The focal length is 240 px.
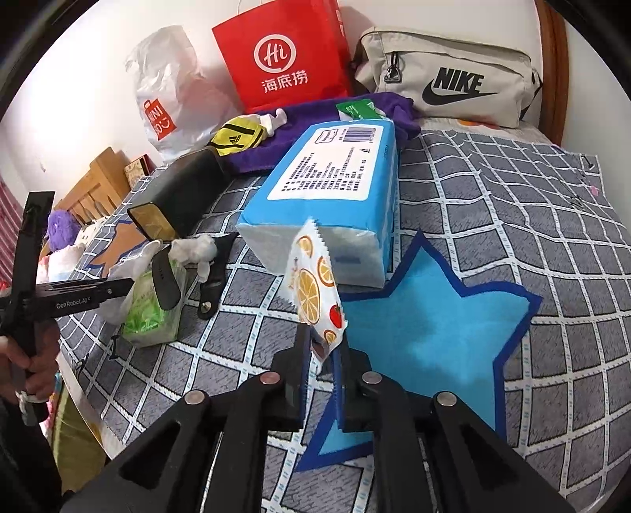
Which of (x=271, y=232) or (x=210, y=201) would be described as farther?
(x=210, y=201)

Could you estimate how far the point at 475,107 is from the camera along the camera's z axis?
28.5cm

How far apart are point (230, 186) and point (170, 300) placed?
19.6cm

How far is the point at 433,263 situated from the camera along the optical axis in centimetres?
15.6

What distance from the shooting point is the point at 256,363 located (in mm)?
140

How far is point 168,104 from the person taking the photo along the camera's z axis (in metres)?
0.34

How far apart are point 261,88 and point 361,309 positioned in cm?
47.5

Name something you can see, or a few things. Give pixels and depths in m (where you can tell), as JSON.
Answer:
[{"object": "Nike pouch", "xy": [445, 74]}, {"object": "small orange-print packet", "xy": [313, 288], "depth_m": 0.111}, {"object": "blue tissue pack", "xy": [327, 185], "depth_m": 0.141}]

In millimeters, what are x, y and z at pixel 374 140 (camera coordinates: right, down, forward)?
(42, -100, 169)

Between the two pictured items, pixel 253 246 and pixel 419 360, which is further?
pixel 253 246

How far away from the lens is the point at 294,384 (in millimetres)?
76

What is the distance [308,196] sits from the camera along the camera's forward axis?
0.14 metres

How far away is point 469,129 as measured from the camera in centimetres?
28.9

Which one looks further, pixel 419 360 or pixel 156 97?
pixel 156 97

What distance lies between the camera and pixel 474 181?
0.19 m

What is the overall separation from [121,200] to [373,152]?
1.07m

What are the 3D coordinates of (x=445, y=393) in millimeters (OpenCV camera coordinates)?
(41, 41, 66)

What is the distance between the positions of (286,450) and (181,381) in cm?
9.2
